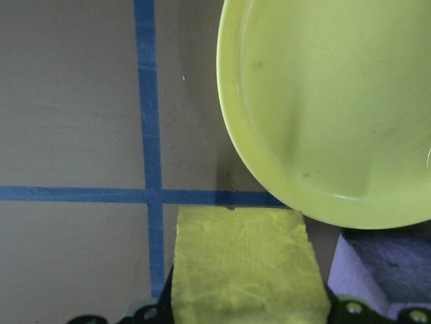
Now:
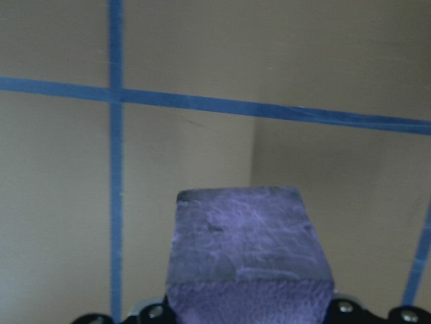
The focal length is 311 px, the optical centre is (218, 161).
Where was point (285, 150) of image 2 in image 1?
out of view
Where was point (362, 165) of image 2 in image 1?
[66, 236]
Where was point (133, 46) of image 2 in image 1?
out of view
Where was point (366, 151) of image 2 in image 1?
[64, 222]
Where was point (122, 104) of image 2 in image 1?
out of view
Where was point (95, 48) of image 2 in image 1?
out of view
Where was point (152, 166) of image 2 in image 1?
out of view
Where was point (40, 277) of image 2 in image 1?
out of view
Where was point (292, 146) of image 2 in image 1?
out of view
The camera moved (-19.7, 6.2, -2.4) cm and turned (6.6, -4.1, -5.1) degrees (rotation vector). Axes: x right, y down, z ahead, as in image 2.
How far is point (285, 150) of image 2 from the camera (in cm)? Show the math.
Match in image 1: out of view, so can't triangulate
Depth ≈ 23.2 cm
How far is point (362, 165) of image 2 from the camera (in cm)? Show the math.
Match in image 1: (66, 236)
Lens distortion: small
With the camera's turn undone = (66, 236) rotated by (-6.6, 4.1, 5.1) degrees = (81, 259)
Shift in x = 81 - 362 = -281 px
Pixels from centre = 81 - 218 = -137 px
Depth = (focal length × move right - pixels from centre × move ahead) / shift = (311 × (-19.7) - (-137) × (-2.4)) / (-281) = (-6126.7 - 328.8) / (-281) = -6455.5 / (-281) = 23.0 cm
